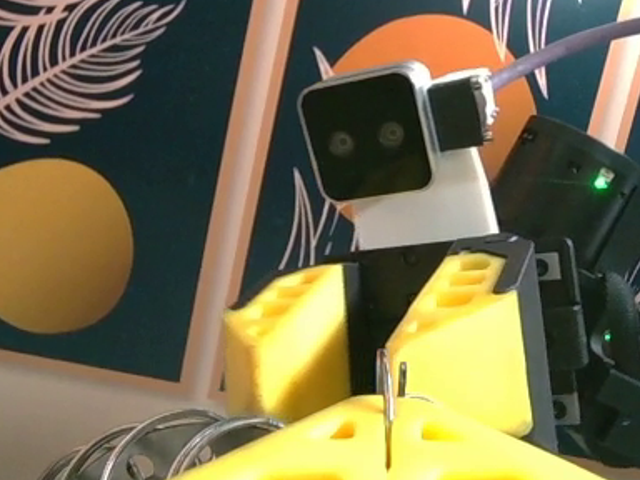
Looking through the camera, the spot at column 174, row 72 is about 63.5 centimeters away.
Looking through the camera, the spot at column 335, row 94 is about 22.1 centimeters away.
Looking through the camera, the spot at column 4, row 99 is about 64.5 centimeters away.
